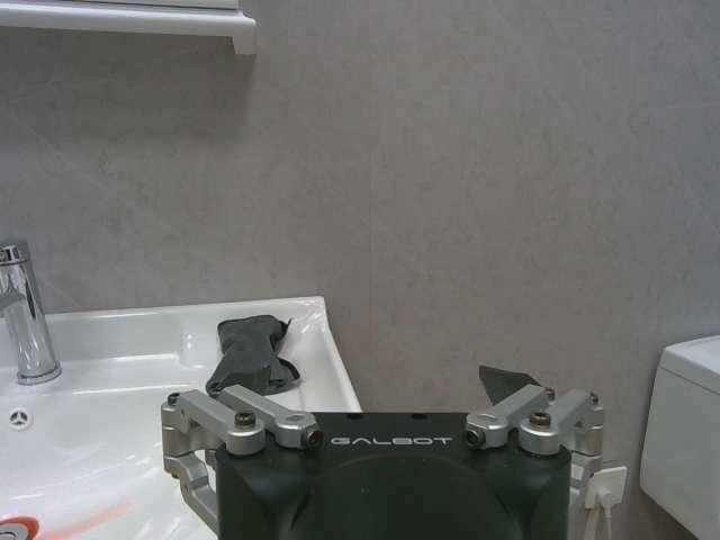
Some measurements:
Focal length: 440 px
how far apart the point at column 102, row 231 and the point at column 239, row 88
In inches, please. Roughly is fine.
roughly 11 in
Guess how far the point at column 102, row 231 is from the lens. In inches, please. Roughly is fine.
roughly 24 in
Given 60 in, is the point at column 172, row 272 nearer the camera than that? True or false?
true
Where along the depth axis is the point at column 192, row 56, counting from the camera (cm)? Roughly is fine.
roughly 58 cm
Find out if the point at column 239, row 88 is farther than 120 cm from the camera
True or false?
false
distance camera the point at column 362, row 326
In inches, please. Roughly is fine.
roughly 28 in
